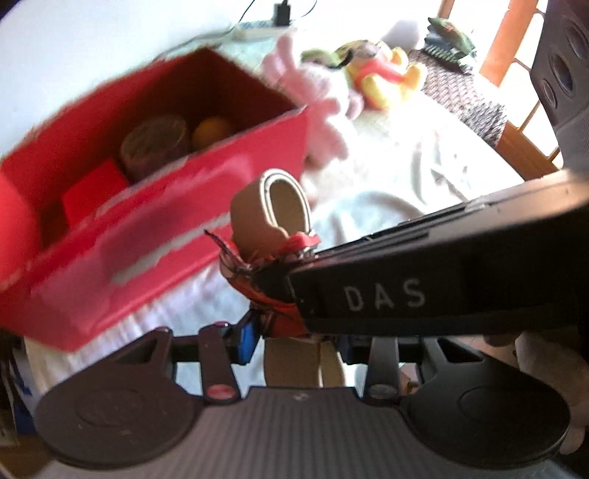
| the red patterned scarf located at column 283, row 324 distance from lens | 127 mm |
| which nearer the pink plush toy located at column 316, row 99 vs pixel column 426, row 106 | the pink plush toy located at column 316, row 99 |
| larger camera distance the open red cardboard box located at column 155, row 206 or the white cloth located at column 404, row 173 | the white cloth |
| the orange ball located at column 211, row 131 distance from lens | 278 mm |
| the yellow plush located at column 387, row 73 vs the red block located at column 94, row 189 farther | the yellow plush |
